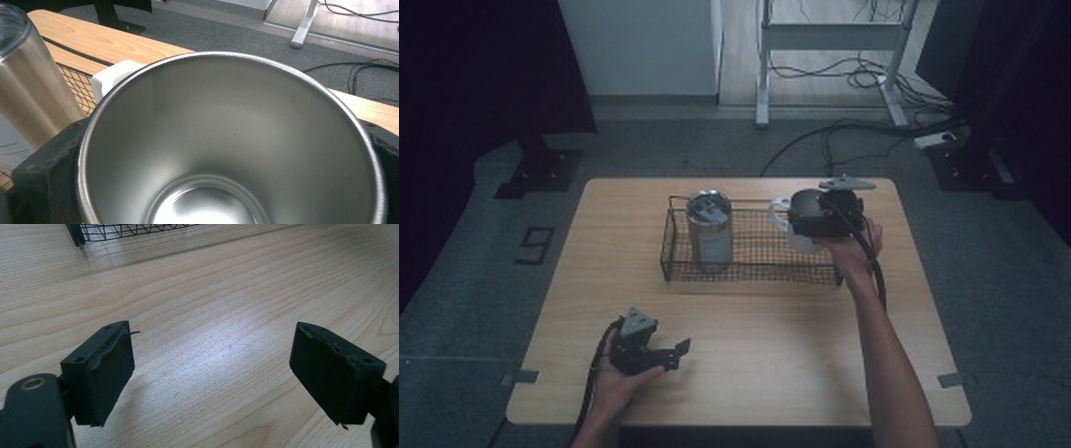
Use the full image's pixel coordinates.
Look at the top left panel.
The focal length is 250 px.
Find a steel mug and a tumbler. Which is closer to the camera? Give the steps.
Steel mug: at (230, 158), depth: about 11.0 cm
Tumbler: at (1, 89), depth: about 16.1 cm
Depths: 11.0 < 16.1
Answer: steel mug
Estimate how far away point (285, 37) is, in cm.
155.7
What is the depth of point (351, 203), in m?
0.071
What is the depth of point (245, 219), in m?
0.106
